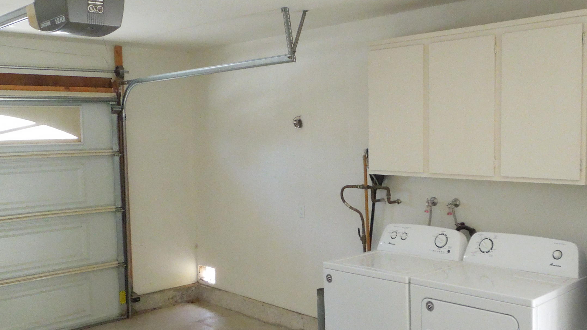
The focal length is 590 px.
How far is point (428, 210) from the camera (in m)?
4.222
